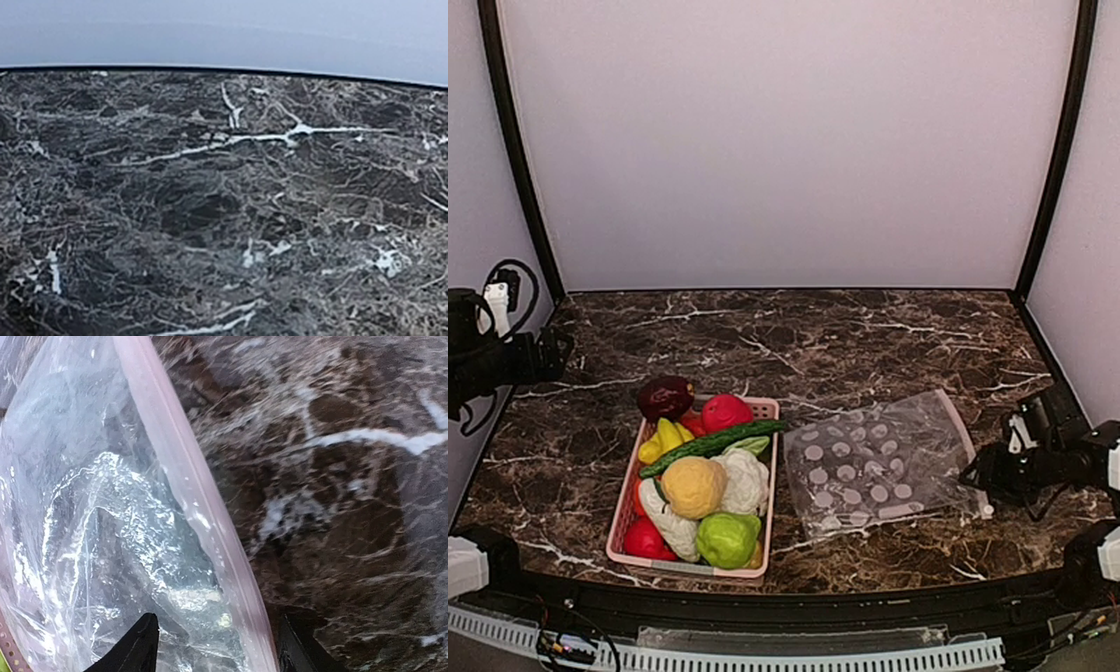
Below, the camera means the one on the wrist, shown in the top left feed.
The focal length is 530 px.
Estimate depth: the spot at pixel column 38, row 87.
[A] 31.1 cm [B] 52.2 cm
[B] 52.2 cm
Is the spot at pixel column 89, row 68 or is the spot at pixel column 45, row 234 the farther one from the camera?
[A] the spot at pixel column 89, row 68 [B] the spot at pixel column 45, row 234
[A] the spot at pixel column 89, row 68
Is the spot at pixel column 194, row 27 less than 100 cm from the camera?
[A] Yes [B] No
[A] Yes
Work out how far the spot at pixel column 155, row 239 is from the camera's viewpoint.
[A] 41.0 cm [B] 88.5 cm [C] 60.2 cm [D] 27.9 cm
[A] 41.0 cm
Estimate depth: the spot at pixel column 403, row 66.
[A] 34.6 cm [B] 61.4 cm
[B] 61.4 cm
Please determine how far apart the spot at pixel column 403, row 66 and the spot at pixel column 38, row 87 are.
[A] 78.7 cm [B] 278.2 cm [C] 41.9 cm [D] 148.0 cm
[C] 41.9 cm
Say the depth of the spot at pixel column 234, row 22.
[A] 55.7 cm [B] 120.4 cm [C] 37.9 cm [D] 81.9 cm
[A] 55.7 cm
